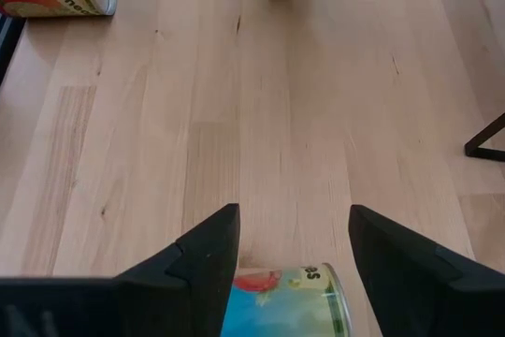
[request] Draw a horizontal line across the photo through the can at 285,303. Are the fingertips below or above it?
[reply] In the photo, the fingertips are above the can at 285,303.
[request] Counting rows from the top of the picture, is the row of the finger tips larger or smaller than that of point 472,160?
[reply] The row number is larger for the finger tips.
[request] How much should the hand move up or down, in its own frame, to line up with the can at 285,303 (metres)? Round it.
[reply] Move 0.07 metres down.
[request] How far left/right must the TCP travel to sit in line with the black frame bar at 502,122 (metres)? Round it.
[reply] Just about 0.17 metres to the right.
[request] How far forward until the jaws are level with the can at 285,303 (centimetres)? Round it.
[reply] Looks like 3 centimetres.
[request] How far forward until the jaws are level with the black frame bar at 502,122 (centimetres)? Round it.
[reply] That'd be 14 centimetres.
